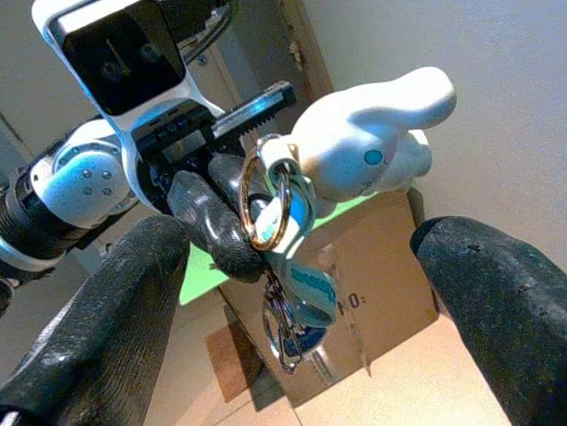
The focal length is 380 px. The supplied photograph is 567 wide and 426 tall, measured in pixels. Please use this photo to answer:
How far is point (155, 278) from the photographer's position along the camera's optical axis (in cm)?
7.7

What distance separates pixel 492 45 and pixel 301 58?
59.9 centimetres

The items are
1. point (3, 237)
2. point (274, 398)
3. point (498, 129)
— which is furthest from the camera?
point (274, 398)

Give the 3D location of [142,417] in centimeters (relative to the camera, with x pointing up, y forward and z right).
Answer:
(-4.0, 7.3, -2.8)

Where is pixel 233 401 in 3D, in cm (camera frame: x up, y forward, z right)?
(-57.4, 113.2, -15.4)

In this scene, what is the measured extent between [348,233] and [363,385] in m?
0.43

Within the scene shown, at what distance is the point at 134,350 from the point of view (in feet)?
0.22

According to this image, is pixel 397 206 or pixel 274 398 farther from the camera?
pixel 274 398

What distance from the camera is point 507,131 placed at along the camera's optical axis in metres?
0.60

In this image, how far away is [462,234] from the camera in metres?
0.09

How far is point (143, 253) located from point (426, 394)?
1029 mm

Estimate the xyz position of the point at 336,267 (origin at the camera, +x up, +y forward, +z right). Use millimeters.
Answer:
(-132, 907, 127)

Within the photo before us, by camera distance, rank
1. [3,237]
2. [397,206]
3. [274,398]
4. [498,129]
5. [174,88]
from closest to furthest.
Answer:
[174,88], [3,237], [498,129], [397,206], [274,398]

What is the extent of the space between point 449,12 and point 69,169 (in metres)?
0.61

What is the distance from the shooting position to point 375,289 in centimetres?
94.9

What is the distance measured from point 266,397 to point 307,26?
1.04 metres

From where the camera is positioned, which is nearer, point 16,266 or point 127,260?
point 127,260

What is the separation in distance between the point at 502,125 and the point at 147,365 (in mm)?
680

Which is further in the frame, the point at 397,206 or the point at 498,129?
the point at 397,206

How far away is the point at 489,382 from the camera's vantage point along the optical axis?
0.08 m

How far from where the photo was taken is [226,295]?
88.0cm

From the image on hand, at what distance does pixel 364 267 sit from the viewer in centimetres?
92.1

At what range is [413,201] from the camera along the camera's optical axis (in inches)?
36.45
